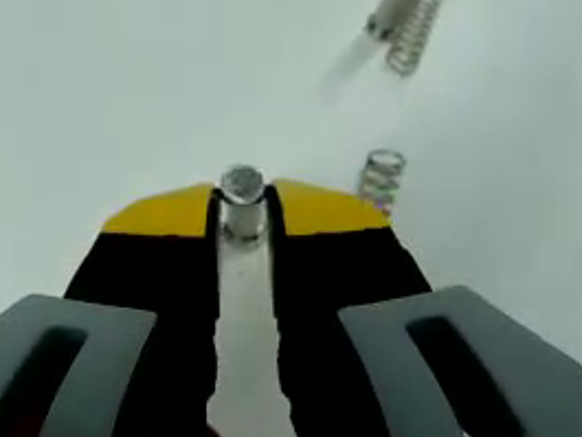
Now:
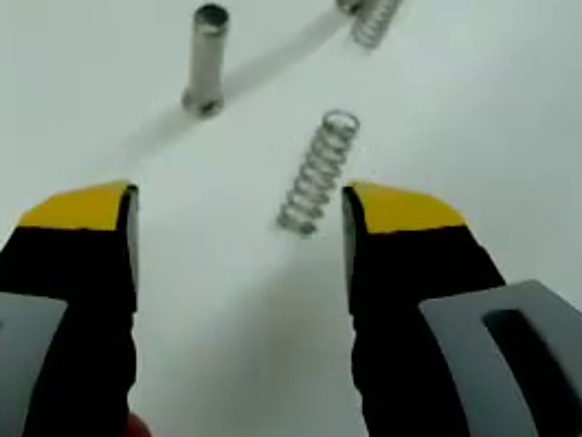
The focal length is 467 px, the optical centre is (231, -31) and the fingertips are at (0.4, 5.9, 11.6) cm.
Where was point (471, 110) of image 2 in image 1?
[509, 129]
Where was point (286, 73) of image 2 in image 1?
[323, 108]
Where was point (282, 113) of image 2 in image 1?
[322, 152]
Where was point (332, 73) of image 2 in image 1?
[370, 105]
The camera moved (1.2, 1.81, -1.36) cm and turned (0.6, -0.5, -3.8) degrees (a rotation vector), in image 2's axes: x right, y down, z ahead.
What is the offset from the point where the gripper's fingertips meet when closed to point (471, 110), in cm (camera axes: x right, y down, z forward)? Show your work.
Match in image 1: (509, 129)
Lens distortion: too large to triangulate
Estimated depth ≈ 19.2 cm
Right of the camera ≈ 11.3 cm
Down from the camera ≈ 6.7 cm
From the fingertips = (right, down, depth) − fingertips = (11.3, 6.7, 19.2) − (0.4, 5.9, 11.6) = (10.9, 0.8, 7.6) cm
Between the fingers? no
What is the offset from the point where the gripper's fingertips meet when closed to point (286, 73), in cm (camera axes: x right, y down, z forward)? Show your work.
Match in image 1: (323, 108)
Lens distortion: too large to triangulate
Estimated depth ≈ 20.1 cm
Right of the camera = (x − centre x) × depth ÷ focal length = (286 − 231) × 20.1 ÷ 467 = 2.4 cm
Down from the camera = (y − centre y) × depth ÷ focal length = (73 − (-31)) × 20.1 ÷ 467 = 4.5 cm
From the fingertips = (right, down, depth) − fingertips = (2.4, 4.5, 20.1) − (0.4, 5.9, 11.6) = (2.0, -1.4, 8.5) cm
Between the fingers? no
